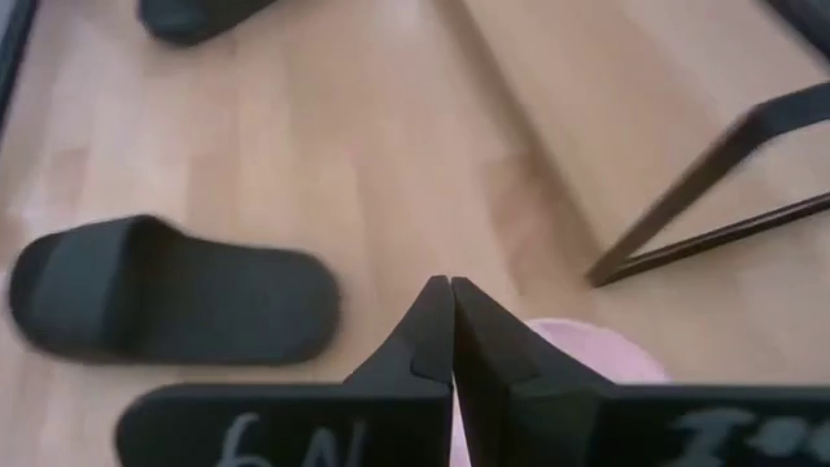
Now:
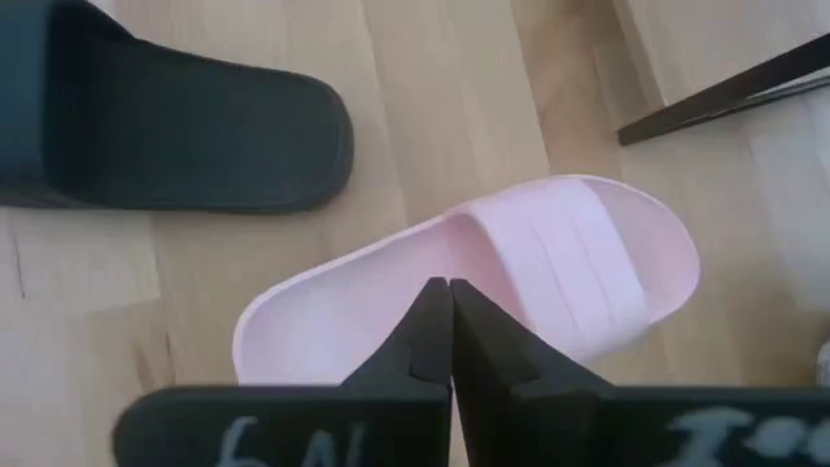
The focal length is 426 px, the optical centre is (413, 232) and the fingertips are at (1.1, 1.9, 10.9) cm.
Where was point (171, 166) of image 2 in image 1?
[196, 329]
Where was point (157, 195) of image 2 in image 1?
[186, 352]
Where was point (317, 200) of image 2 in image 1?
[308, 353]
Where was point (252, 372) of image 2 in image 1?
out of view
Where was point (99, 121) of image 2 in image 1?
[152, 296]
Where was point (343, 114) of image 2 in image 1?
[331, 280]
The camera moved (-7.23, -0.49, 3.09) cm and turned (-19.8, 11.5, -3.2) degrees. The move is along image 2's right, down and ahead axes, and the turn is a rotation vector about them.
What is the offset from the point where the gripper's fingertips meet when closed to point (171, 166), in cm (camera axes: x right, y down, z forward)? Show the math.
Same point in image 1: (196, 329)
Lens distortion: small
Without the rotation = (196, 329) rotated by (19.8, -11.5, 3.2) degrees = (77, 166)
Disparity in x = 77 - 171 = -94 px
Pixels from centre = 77 - 413 = -336 px
Depth = (focal length * move right - pixels from centre * move ahead) / disparity = (426 * (-7.23) - (-336) * 3.09) / (-94) = (-3079.98 - (-1038.24)) / (-94) = -2041.74 / (-94) = 21.7 cm
Right of the camera = (x - centre x) * depth / focal length = (171 - 413) * 21.7 / 426 = -12.3 cm
Down from the camera = (y - centre y) * depth / focal length = (166 - 232) * 21.7 / 426 = -3.4 cm
From the fingertips = (right, down, depth) - fingertips = (-12.3, -3.4, 21.7) - (1.1, 1.9, 10.9) = (-13.4, -5.3, 10.8) cm
Is that point where the fingertips would close? no
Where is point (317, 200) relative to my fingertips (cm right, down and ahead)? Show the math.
Same point in image 1: (308, 353)
Lens distortion: small
Without the rotation = (308, 353) rotated by (19.8, -11.5, 3.2) degrees = (213, 197)
Disparity in x = 213 - 317 = -104 px
Pixels from centre = 213 - 413 = -200 px
Depth = (focal length * move right - pixels from centre * move ahead) / disparity = (426 * (-7.23) - (-200) * 3.09) / (-104) = (-3079.98 - (-618)) / (-104) = -2461.98 / (-104) = 23.7 cm
Right of the camera = (x - centre x) * depth / focal length = (317 - 413) * 23.7 / 426 = -5.3 cm
Down from the camera = (y - centre y) * depth / focal length = (200 - 232) * 23.7 / 426 = -1.8 cm
From the fingertips = (right, down, depth) - fingertips = (-5.3, -1.8, 23.7) - (1.1, 1.9, 10.9) = (-6.4, -3.7, 12.8) cm
Is that point where the fingertips would close? no
